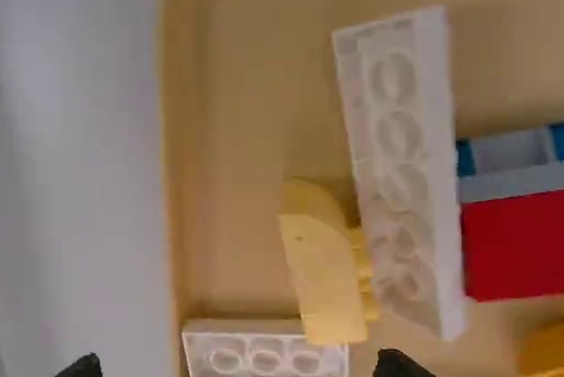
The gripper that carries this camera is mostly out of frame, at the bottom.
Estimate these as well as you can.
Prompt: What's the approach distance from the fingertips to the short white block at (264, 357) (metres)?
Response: Close to 0.059 metres.

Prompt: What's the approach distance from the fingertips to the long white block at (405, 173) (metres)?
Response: Close to 0.051 metres.

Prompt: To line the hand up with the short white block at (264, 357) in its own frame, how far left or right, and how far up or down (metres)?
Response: You'd move 0.009 metres right and 0.052 metres down.

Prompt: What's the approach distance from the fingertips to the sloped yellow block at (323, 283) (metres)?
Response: Close to 0.041 metres.

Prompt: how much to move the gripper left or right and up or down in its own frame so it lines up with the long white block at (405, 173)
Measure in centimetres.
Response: It's 5.0 centimetres right and 3.0 centimetres up.

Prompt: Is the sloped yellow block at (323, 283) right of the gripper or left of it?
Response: My answer: right.

